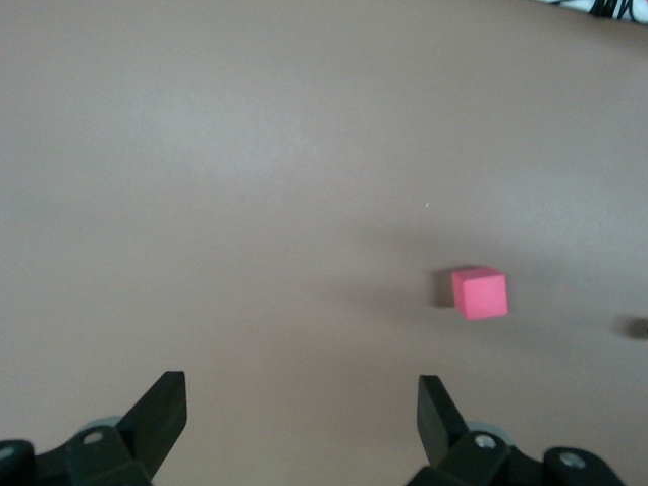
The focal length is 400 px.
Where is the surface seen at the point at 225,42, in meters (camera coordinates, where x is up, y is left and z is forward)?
(0.299, 0.146, 0.589)

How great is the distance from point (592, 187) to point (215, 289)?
60.6 centimetres

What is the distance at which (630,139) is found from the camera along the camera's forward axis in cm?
57.5

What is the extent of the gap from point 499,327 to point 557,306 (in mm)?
96

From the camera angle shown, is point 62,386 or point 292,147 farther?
point 62,386

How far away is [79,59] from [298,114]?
0.345 m

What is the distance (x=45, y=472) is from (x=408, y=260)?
560mm

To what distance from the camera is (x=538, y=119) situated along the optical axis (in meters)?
0.579

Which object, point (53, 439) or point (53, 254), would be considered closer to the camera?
point (53, 254)

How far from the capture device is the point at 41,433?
702mm

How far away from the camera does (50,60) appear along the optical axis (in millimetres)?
608

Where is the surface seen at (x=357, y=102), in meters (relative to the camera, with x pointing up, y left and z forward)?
(0.210, -0.049, 0.590)

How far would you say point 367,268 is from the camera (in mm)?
626

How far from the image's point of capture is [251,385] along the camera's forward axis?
666 millimetres

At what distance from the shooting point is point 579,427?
0.644 meters

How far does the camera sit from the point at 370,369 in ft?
2.132

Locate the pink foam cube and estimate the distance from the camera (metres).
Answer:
(479, 292), 0.560 metres

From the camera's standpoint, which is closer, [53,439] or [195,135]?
[195,135]
